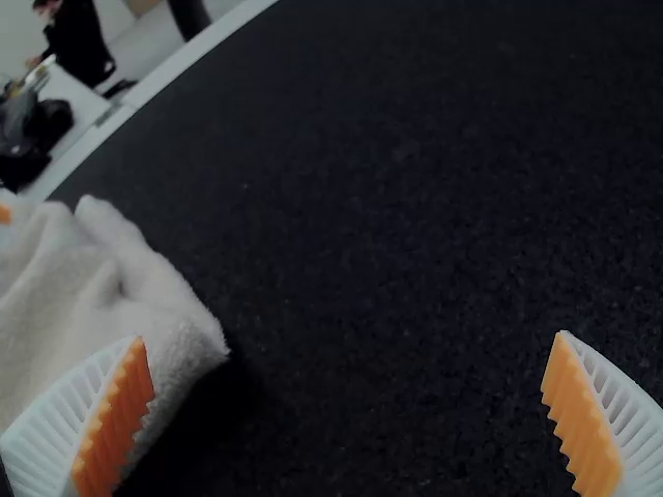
What's the distance to the towel at pixel 93,300 from the camera position? -> 254mm.
If I'm looking through this camera, how far away is the spot at pixel 146,97? -> 651mm.
How far off is the spot at pixel 16,259 from whoever took this picture? -> 279mm.
The spot at pixel 159,299 is how far from the camera? -> 256mm.
Given 1000mm, is the spot at pixel 270,46 nearer the camera than that? Answer yes or no. -> Yes.
Can you tell if the spot at pixel 444,390 is closer to the camera than the spot at pixel 36,360? Answer yes or no. -> Yes.
